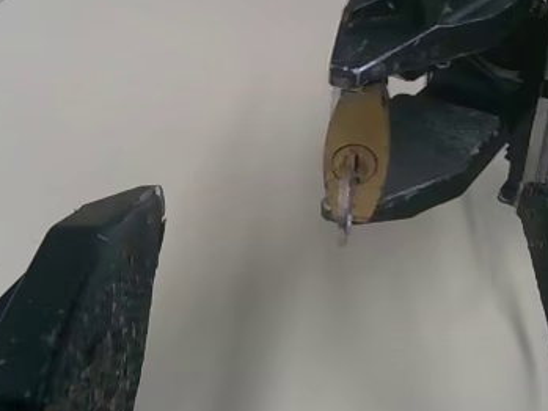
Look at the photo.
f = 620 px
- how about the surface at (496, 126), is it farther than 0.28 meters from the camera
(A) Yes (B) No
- (B) No
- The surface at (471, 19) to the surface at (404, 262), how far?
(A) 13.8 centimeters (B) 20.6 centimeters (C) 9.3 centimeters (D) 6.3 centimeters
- (B) 20.6 centimeters
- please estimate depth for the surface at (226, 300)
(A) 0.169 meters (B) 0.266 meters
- (B) 0.266 meters
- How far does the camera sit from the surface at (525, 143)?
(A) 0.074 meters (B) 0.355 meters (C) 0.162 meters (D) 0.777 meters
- (C) 0.162 meters
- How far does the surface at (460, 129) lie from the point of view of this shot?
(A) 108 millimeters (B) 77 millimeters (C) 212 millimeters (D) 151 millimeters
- (D) 151 millimeters
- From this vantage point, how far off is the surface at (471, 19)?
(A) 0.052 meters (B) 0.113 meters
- (B) 0.113 meters
